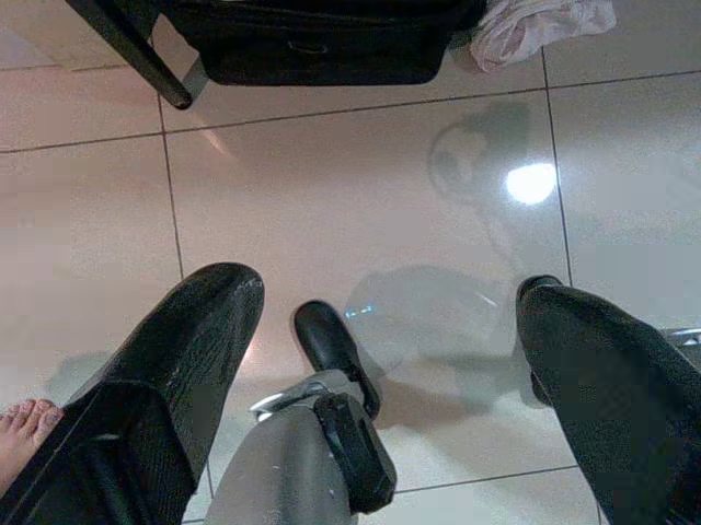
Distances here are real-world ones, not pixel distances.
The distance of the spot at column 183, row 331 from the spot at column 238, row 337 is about 23 millimeters.
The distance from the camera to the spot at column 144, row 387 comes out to 61 millimeters.
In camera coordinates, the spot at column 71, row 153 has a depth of 644 millimeters.
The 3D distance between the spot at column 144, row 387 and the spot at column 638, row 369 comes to 73 millimeters.
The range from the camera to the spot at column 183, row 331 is 70 millimeters.
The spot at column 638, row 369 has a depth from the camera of 68 millimeters.
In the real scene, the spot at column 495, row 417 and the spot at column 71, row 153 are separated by 740 millimeters, point to point.
